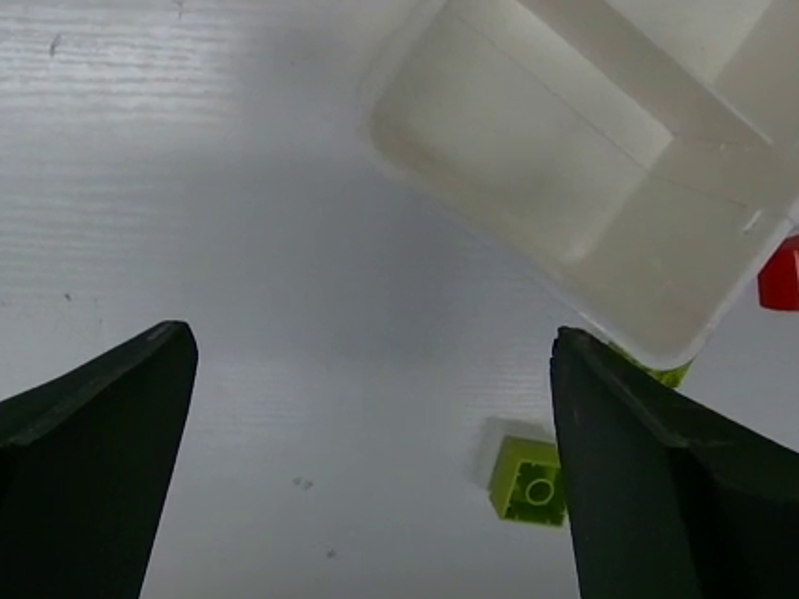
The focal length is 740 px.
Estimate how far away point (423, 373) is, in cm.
33.4
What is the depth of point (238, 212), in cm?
30.3
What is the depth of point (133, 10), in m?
0.28
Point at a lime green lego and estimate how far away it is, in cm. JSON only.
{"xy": [526, 482], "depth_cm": 33.6}
